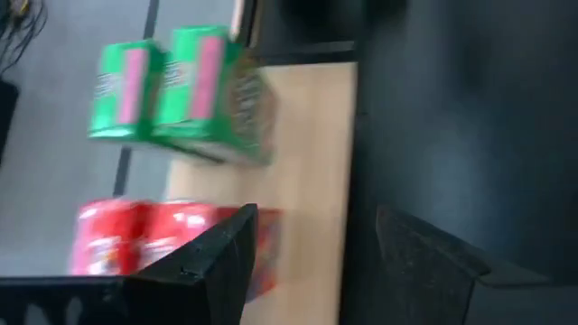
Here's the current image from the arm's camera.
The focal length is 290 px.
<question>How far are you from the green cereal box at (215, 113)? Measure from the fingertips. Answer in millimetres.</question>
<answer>107</answer>
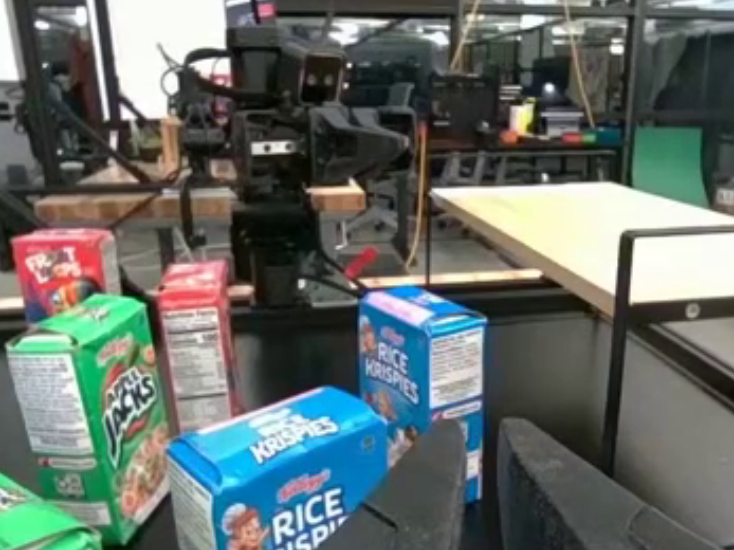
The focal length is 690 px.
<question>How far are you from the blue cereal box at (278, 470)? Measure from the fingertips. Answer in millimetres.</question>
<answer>142</answer>
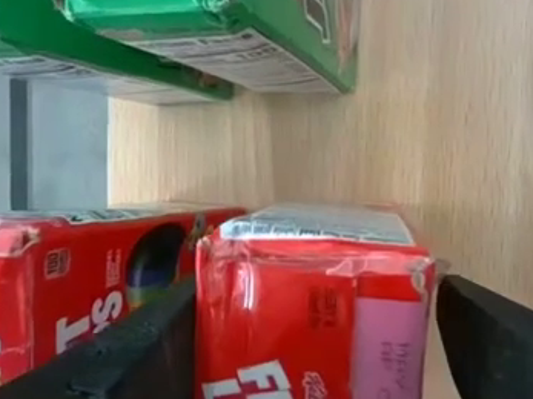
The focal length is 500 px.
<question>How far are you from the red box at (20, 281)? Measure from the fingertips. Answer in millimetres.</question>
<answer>68</answer>
